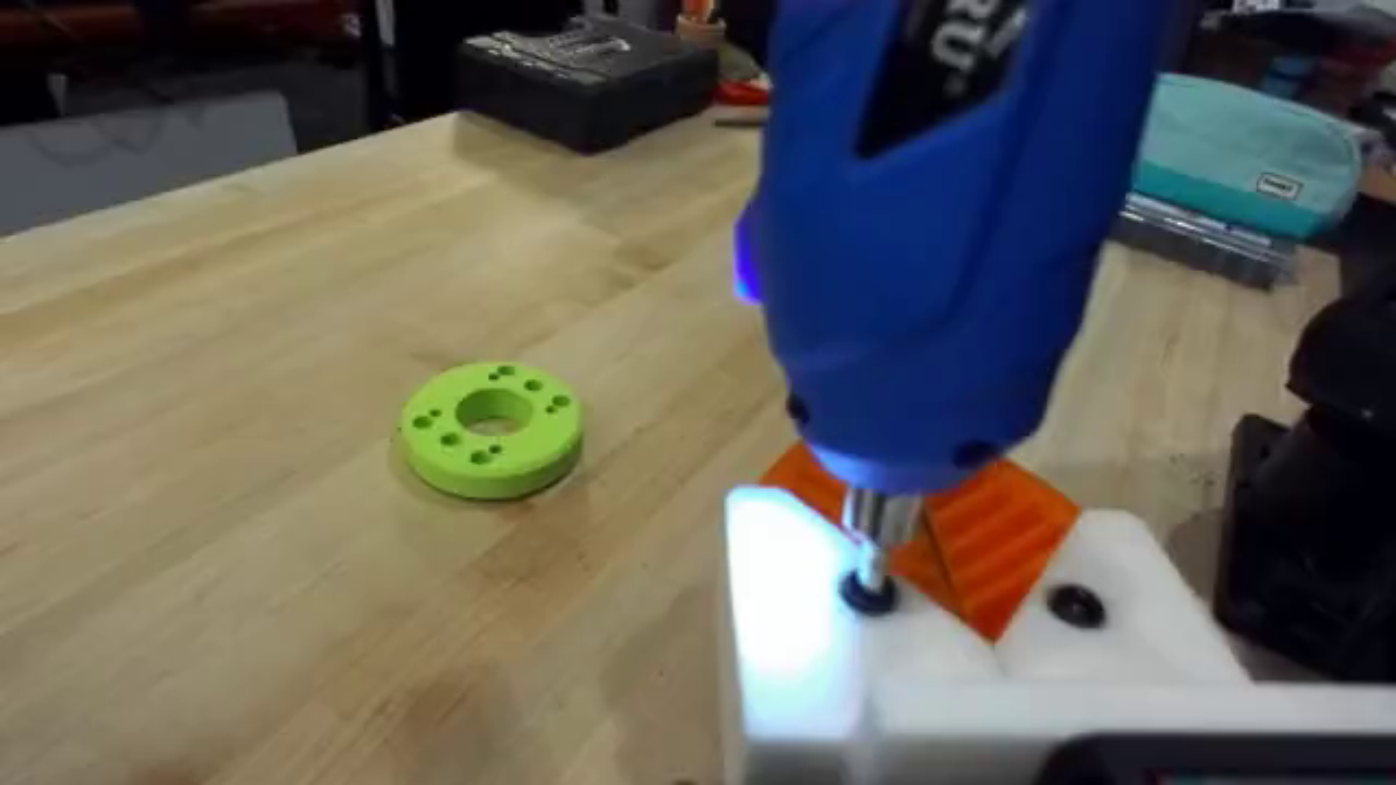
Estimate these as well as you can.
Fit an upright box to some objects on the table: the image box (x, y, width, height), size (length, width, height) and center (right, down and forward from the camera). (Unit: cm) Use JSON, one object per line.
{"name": "green round disc", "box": [399, 362, 183, 137], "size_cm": [8.6, 8.1, 2.1], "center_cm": [-10.3, 2.2, 39.8]}

